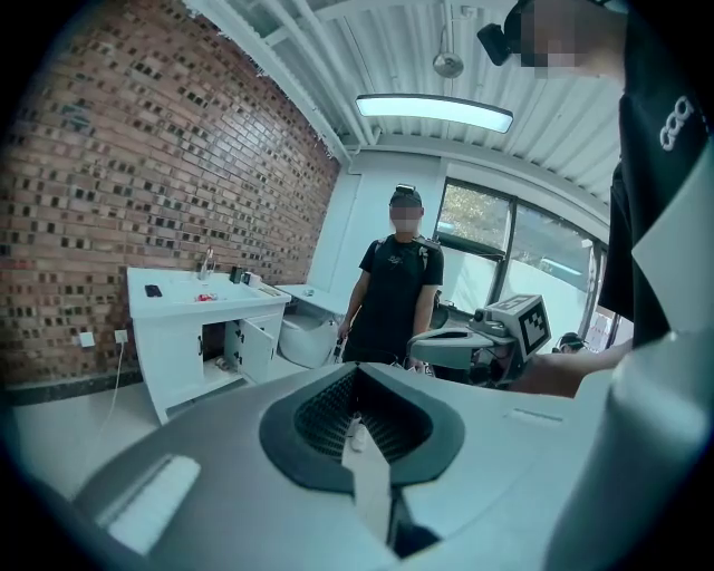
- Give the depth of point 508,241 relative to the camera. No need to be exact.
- 1.7 m.
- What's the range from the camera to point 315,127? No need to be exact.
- 1.4 m.
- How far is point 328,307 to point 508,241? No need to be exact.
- 2.3 m.
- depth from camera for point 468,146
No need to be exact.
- 1.5 m.
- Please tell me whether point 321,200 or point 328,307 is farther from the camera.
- Point 321,200.
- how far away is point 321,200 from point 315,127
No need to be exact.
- 0.9 m.
